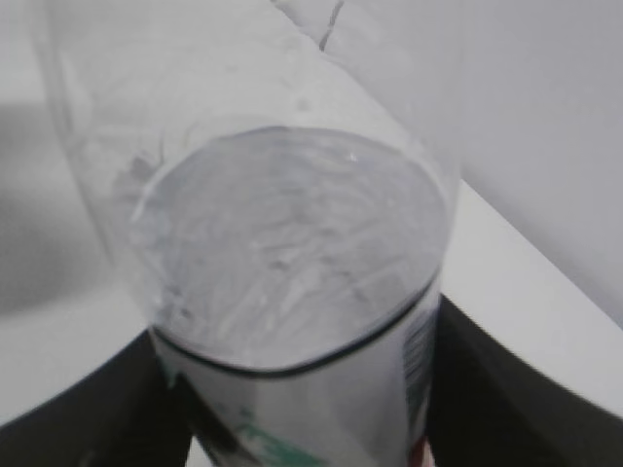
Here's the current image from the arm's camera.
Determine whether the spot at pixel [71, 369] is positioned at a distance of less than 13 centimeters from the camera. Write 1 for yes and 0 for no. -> 0
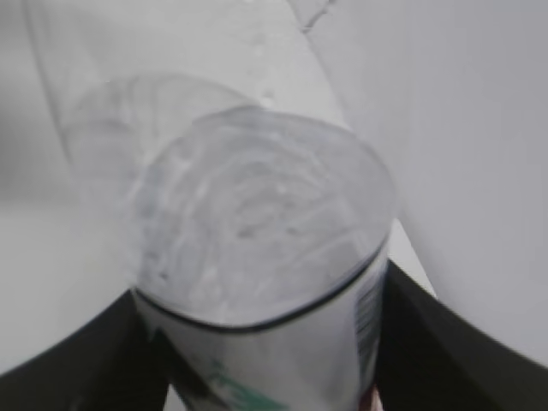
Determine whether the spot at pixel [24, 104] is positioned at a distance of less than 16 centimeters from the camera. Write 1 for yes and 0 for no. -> 0
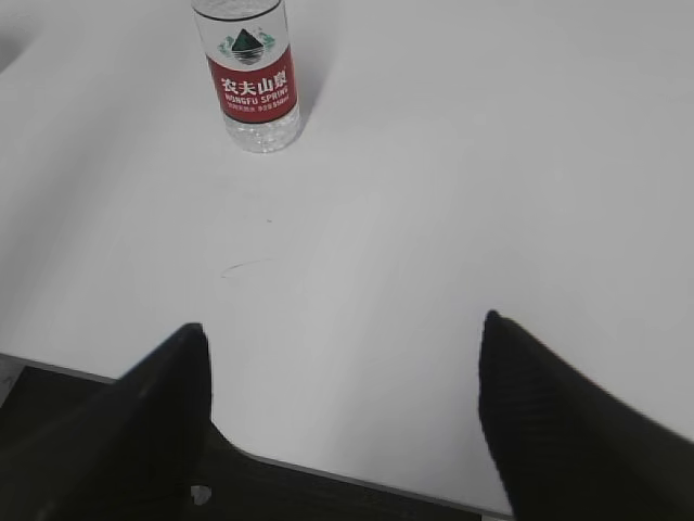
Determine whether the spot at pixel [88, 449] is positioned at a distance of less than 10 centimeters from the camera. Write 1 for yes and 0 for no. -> 1
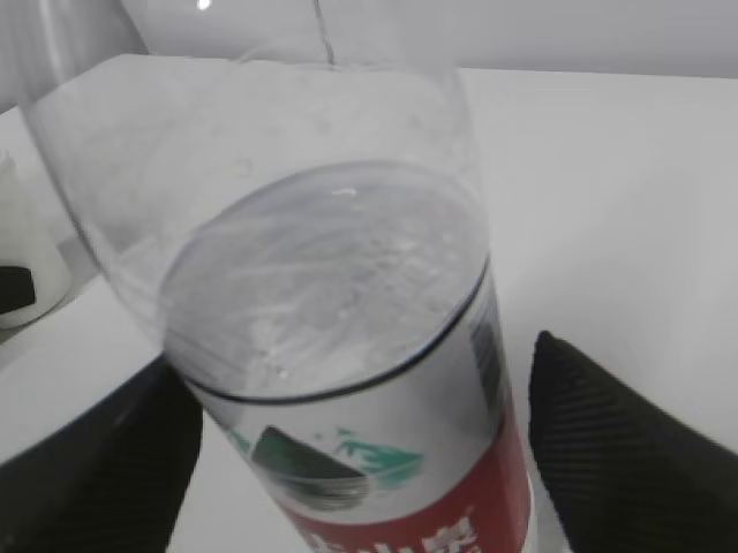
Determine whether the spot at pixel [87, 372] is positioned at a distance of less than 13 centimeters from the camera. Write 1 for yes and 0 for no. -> 0
